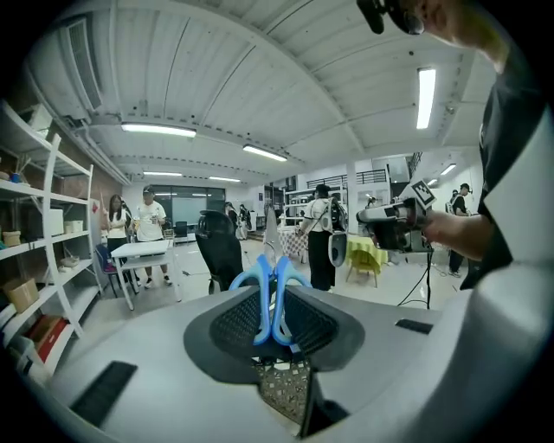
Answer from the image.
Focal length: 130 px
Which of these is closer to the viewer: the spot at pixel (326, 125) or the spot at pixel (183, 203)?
the spot at pixel (326, 125)
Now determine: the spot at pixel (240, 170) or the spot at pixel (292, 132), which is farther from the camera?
the spot at pixel (240, 170)
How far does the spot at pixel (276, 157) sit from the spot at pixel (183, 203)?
approximately 13.3 feet
